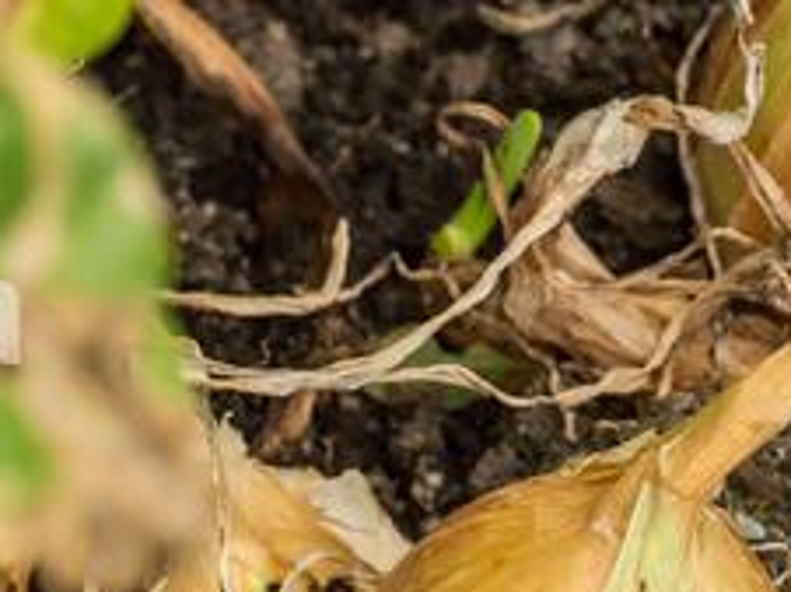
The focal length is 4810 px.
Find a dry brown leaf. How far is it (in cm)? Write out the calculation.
Pixel: (533, 232)
Opposite edges: (211, 387), (757, 99)
Apparent span = sqrt((757 - 211)^2 + (387 - 99)^2) = 617 px
True span ≈ 10.6 cm
Depth = focal length * true span / apparent span = 4810 * 10.6 / 617 = 82.6 cm
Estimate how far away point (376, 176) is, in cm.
96.2
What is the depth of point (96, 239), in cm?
54.6
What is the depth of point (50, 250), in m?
0.554
